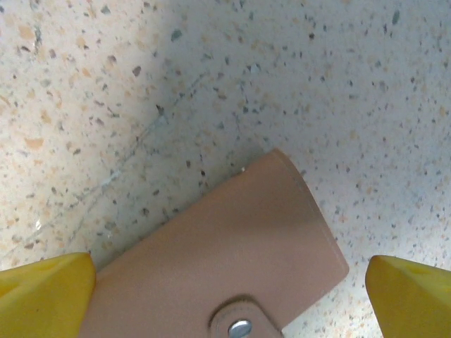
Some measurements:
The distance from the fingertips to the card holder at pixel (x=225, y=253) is 0.7 cm.
